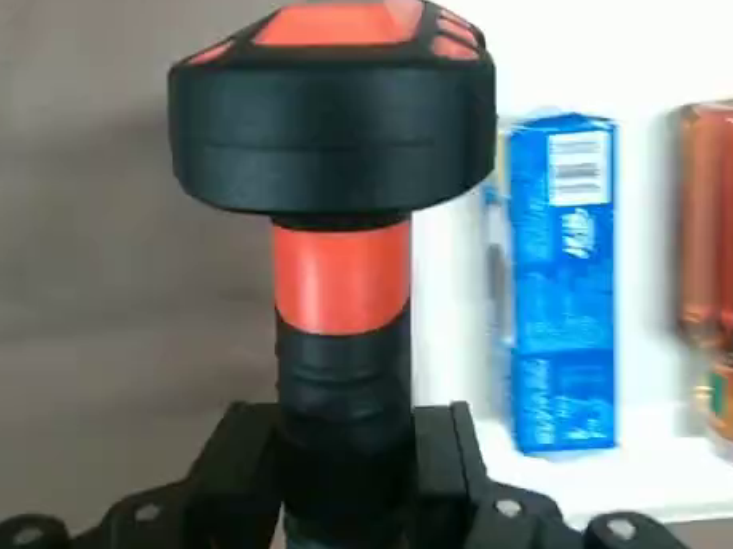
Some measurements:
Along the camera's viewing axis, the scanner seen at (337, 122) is 84 mm out.
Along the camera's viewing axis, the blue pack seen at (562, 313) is 306 mm out.
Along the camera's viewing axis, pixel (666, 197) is 340 mm out.
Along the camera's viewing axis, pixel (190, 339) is 386 mm out.
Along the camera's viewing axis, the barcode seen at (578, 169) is 282 mm out.
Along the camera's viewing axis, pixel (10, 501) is 432 mm out.
